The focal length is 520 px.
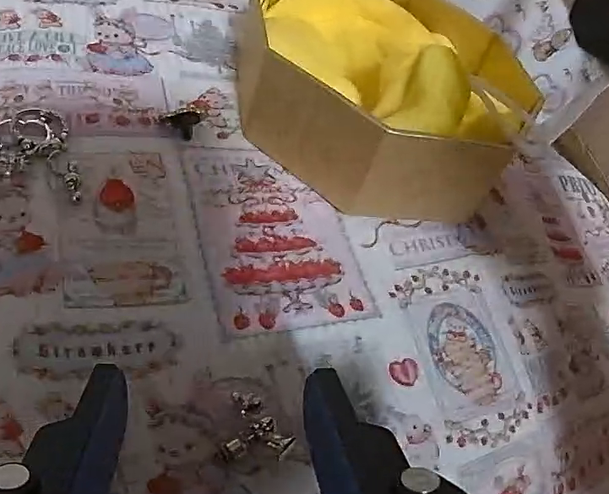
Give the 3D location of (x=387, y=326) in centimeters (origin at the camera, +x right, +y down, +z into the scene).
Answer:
(2.7, 2.5, 16.4)

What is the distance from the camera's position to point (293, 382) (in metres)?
0.142

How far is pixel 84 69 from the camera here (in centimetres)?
17.7

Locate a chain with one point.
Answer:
[13, 138]

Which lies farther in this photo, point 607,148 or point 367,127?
point 607,148

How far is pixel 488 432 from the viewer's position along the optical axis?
0.514ft

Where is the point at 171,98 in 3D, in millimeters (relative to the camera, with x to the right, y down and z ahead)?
(-50, -57, 188)

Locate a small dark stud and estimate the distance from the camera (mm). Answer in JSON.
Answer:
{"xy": [177, 122], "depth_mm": 175}

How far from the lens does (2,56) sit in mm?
163

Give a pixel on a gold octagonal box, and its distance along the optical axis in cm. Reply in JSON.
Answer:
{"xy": [372, 164], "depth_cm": 16.1}

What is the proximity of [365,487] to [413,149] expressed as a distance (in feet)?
0.355

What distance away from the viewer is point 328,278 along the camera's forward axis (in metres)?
0.167

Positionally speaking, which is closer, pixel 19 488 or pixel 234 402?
pixel 19 488

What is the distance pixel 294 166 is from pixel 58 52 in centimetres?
10.2

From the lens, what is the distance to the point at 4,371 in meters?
0.109

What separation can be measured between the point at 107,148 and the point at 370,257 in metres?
0.096

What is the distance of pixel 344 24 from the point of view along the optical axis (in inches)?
8.53

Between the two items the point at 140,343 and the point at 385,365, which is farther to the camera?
the point at 385,365

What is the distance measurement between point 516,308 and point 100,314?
0.155m

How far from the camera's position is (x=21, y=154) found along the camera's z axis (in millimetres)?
144
